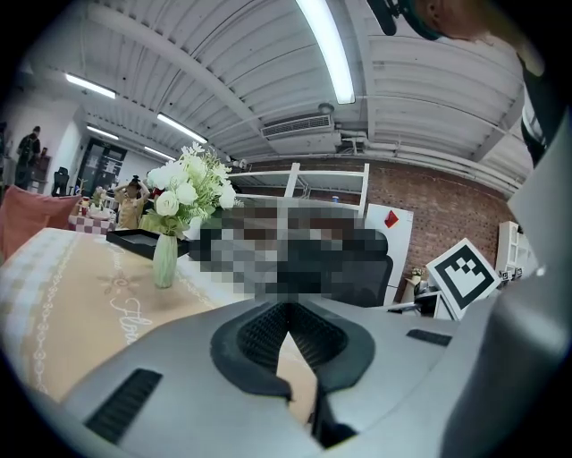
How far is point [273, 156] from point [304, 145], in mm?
859 mm.
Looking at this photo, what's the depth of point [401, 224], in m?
1.166 m.
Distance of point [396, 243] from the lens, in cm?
117.3 cm.
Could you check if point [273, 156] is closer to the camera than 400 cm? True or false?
True.
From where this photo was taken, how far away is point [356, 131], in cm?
179.7 cm.
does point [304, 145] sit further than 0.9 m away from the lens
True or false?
True.
